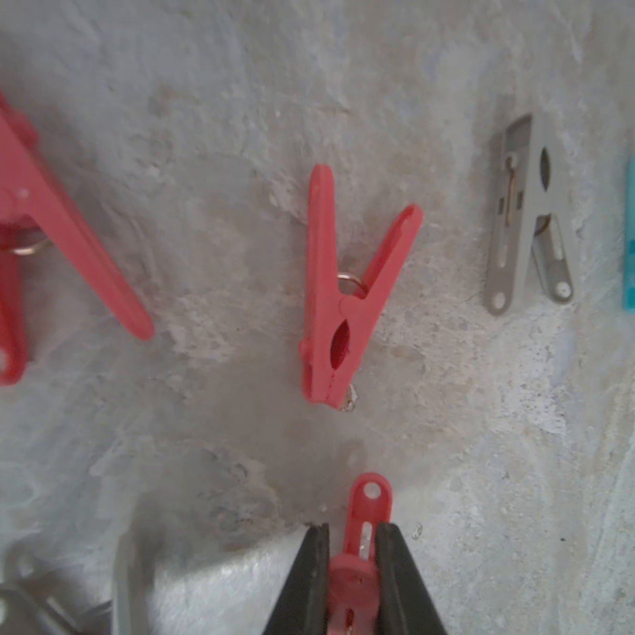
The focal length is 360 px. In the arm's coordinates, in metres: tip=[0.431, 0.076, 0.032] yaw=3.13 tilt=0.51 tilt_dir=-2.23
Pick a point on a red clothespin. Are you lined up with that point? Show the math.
Red clothespin: at (371, 497)
Going straight down, the gripper lands at: (351, 535)
Offset right in the picture ≈ 0.010 m
Offset up in the picture ≈ 0.005 m
Picture right, in the arm's axes = (cos(yaw), sin(yaw)) = (cos(3.13), sin(3.13)) = (-1.000, 0.012)
Picture up, in the arm's axes = (-sin(yaw), cos(yaw)) = (-0.012, -1.000)
Move = offset right · picture right + offset up · picture up = 0.010 · (-1.000, 0.012) + 0.005 · (-0.012, -1.000) = (-0.010, -0.005) m
New position = tip + move = (0.431, 0.076) + (-0.010, -0.005) = (0.421, 0.071) m
Length of the move = √((-0.010)² + (-0.005)²) = 0.011 m
Lined up (within 0.02 m)? 0.011 < 0.02, so yes
